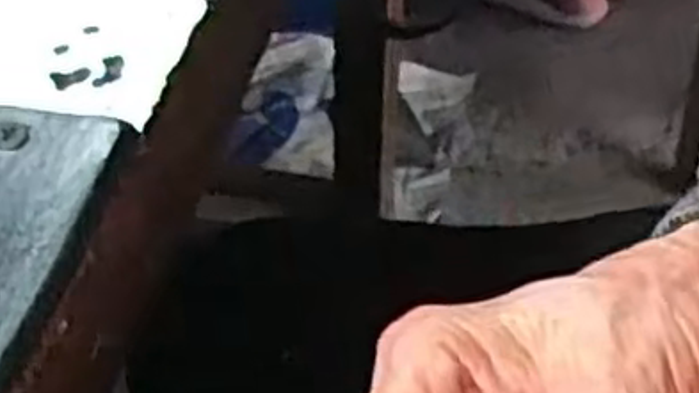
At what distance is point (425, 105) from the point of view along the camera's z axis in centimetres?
118.9

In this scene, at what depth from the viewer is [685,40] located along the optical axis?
1.43m

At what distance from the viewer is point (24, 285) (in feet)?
0.70

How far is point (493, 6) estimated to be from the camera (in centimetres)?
137.5

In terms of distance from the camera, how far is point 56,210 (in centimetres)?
22.8

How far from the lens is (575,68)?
1400 mm

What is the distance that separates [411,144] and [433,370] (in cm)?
96.1

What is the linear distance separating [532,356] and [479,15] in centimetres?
114.7

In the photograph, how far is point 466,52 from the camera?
1368mm

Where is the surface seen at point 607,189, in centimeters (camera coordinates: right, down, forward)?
(25.6, -0.8, 118.1)

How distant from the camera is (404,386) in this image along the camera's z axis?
0.794ft

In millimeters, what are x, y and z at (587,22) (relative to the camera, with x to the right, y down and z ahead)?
(285, -210, 1405)

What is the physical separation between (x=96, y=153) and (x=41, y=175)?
0.01m

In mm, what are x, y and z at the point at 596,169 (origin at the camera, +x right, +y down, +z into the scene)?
(252, -28, 1208)

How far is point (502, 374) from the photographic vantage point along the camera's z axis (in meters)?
0.24
